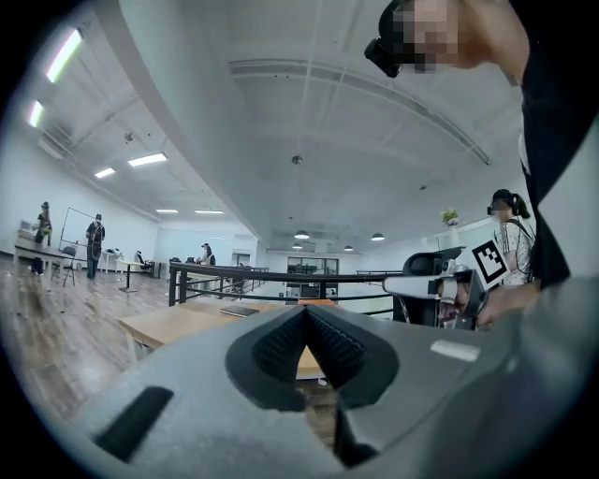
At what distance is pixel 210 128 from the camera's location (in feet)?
4.231

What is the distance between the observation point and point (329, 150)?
9.454ft

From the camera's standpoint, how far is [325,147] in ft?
9.270

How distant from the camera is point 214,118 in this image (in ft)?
4.239

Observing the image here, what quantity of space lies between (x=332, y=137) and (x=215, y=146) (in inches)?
87.47

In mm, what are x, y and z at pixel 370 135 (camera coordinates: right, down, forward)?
(1358, -2096, 2386)

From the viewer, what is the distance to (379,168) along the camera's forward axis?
127.32 inches

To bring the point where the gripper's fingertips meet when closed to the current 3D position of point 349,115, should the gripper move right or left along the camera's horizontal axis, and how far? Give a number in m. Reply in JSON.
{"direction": "right", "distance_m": 0.819}

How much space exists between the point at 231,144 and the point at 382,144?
3.008m

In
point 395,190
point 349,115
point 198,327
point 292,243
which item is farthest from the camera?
point 292,243

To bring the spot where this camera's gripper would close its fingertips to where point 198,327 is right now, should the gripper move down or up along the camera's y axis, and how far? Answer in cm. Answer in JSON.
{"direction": "down", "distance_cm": 37.7}

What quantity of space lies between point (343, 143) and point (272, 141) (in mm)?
1538

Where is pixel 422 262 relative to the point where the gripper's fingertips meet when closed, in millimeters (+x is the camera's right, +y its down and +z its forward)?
(723, 107, 605)

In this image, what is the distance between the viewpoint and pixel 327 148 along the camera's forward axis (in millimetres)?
2847

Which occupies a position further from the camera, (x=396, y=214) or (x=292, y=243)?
(x=292, y=243)

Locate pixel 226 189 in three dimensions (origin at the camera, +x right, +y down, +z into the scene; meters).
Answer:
(-1.304, -0.787, 2.112)

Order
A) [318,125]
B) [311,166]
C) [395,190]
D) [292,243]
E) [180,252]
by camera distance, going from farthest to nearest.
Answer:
[292,243] → [180,252] → [395,190] → [311,166] → [318,125]

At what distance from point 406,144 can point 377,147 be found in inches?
26.83

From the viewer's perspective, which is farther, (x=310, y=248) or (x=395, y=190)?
(x=310, y=248)

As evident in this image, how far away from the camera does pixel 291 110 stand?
2.013m

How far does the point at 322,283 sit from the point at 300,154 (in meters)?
2.960

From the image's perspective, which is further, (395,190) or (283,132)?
(395,190)

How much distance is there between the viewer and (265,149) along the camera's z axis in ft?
9.391

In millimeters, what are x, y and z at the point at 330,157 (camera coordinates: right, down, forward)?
(638, -1902, 3105)

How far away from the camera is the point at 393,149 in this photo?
8.513ft

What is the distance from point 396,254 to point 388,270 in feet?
2.769

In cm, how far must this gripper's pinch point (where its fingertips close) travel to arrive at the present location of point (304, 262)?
780.8
